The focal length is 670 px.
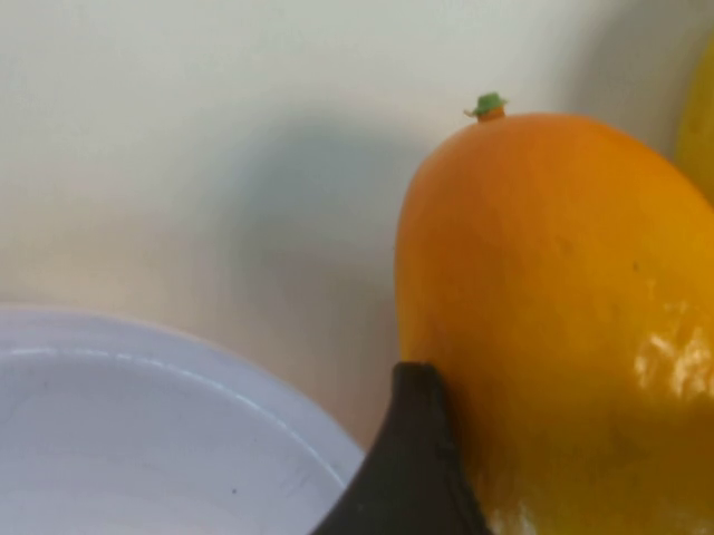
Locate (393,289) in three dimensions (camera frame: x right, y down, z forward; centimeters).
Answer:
(1.0, 0.3, 16.1)

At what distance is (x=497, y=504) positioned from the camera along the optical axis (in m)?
0.09

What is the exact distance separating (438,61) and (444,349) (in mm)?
83

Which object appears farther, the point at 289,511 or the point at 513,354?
the point at 289,511

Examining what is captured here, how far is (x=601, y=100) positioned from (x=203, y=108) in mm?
93

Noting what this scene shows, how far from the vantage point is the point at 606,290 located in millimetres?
89

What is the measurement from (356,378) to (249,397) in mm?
26

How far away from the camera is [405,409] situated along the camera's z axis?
9.7cm

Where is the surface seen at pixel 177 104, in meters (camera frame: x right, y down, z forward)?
(-0.040, -0.040, 0.156)

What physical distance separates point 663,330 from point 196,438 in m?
0.11

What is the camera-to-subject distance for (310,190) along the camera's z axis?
15.8cm

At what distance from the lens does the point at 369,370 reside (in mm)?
161

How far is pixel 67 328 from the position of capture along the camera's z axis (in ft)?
0.51

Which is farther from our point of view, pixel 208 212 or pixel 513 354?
pixel 208 212

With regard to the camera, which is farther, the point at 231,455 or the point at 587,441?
the point at 231,455

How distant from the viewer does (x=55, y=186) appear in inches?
6.16

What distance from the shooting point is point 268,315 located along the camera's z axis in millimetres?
160
